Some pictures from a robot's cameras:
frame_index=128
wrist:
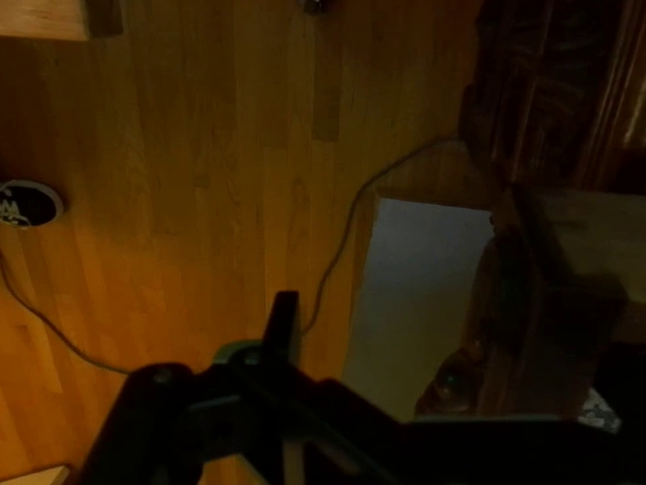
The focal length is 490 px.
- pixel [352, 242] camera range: 1.178 meters
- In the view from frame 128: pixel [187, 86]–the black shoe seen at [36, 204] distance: 0.522 meters
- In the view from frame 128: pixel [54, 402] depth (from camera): 1.679 meters
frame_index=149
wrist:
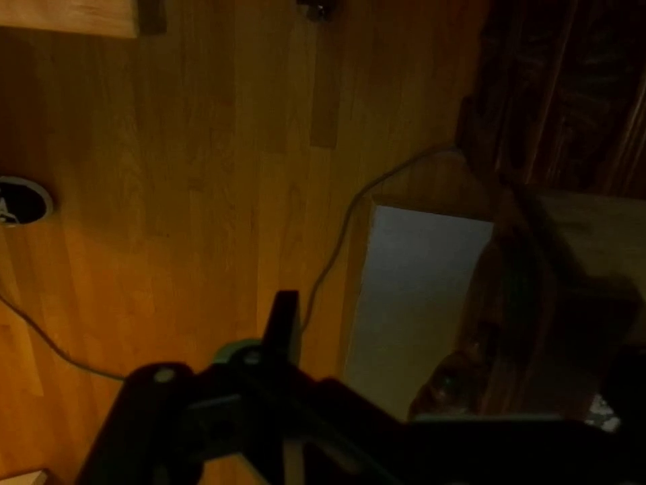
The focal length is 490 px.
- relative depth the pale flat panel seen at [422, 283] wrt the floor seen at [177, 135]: -0.289 meters
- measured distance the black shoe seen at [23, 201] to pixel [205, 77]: 0.573 meters
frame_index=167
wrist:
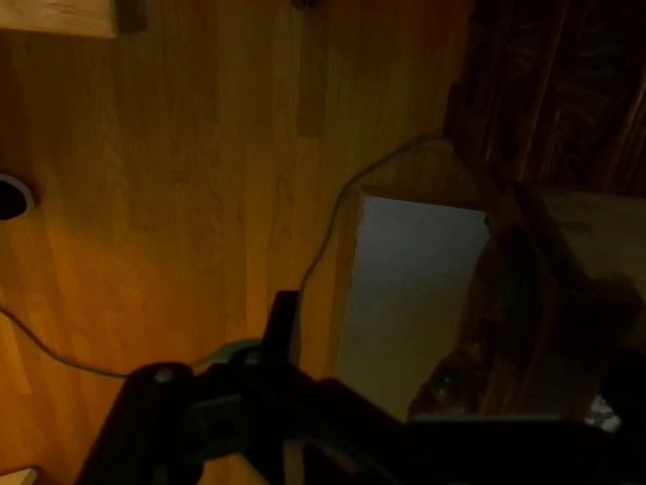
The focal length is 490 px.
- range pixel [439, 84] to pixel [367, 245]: 0.358 meters
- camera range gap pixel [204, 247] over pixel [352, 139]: 0.189 meters
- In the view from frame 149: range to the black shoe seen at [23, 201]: 1.236 meters
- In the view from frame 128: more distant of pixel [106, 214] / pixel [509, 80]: Pixel [106, 214]
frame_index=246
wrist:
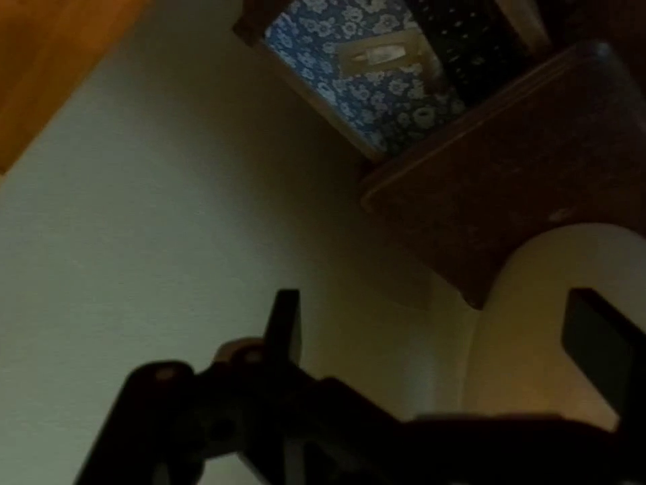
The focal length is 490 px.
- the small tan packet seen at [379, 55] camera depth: 0.450 meters
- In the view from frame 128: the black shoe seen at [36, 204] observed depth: 1.260 meters
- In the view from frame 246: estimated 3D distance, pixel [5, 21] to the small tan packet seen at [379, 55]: 1.545 meters
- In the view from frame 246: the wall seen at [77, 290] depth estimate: 0.417 meters
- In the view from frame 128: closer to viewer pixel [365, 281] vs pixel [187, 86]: Pixel [365, 281]
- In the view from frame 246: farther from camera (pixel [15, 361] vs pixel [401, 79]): Pixel [401, 79]
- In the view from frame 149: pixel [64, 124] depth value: 1.155 meters
